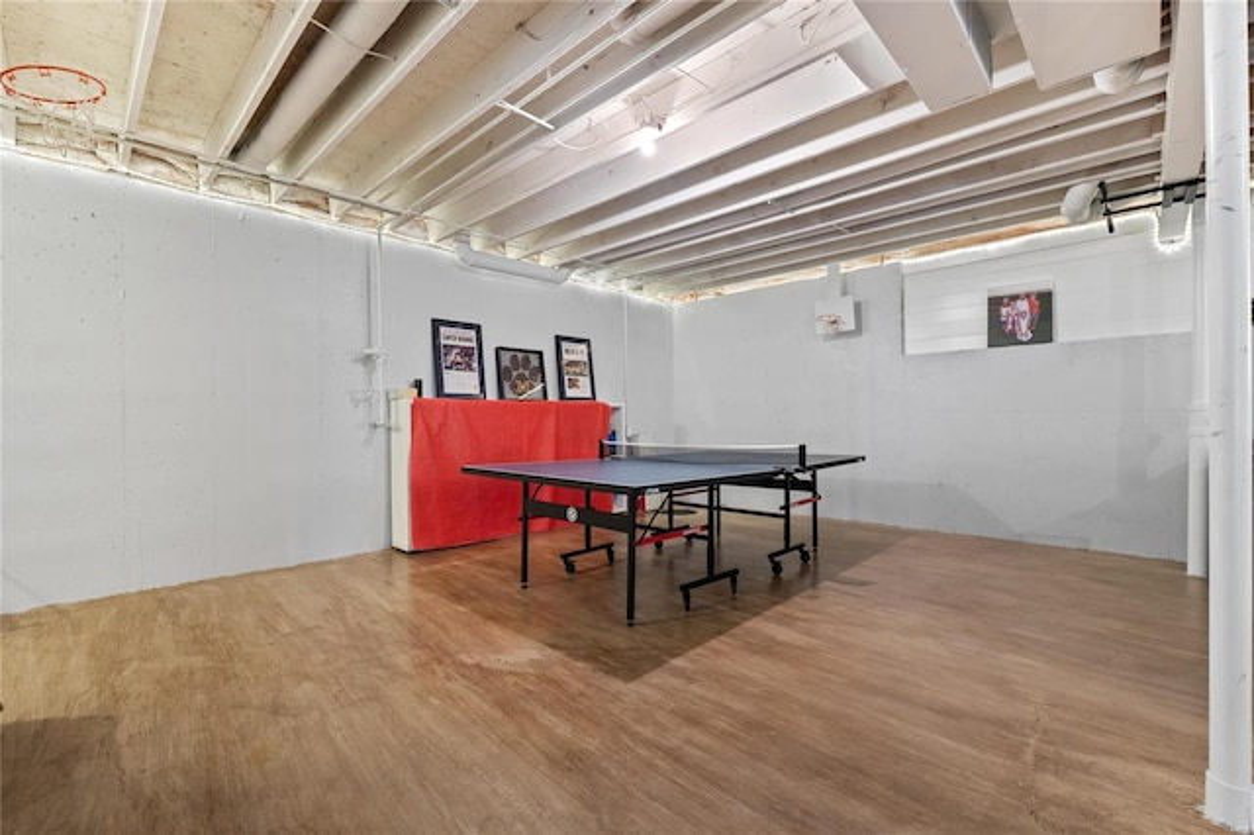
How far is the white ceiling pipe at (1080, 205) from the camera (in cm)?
450.6
